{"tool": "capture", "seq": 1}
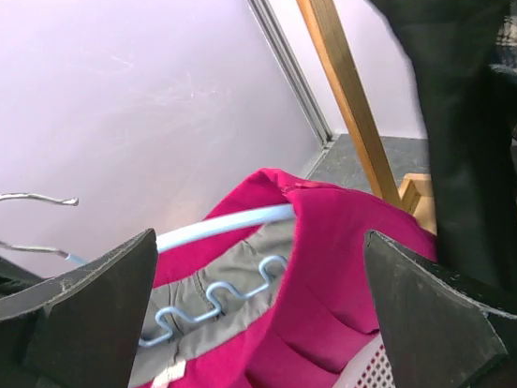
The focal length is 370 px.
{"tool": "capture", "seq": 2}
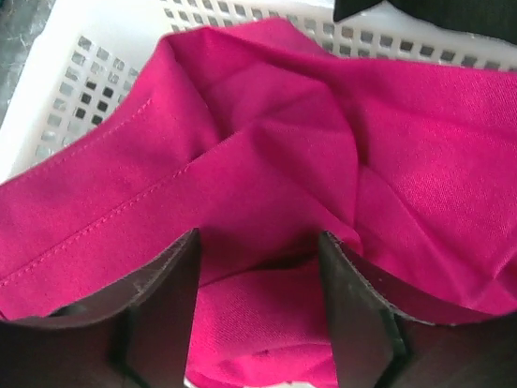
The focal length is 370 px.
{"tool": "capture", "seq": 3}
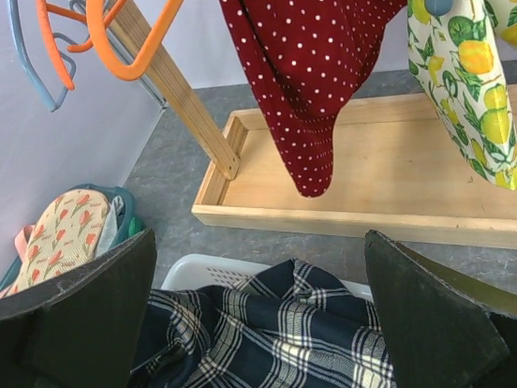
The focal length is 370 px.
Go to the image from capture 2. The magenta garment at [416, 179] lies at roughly 16cm from the camera.
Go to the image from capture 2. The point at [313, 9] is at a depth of 19cm.
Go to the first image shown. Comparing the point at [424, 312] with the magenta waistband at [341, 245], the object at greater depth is the magenta waistband at [341, 245].
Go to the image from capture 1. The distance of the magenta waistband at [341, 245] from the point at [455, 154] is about 17cm.
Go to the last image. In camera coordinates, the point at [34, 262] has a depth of 66cm.
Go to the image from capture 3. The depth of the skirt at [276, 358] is 36cm.
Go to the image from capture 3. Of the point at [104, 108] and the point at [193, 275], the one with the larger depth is the point at [104, 108].
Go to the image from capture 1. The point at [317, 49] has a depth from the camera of 43cm.
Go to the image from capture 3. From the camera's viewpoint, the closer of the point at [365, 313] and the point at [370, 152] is the point at [365, 313].
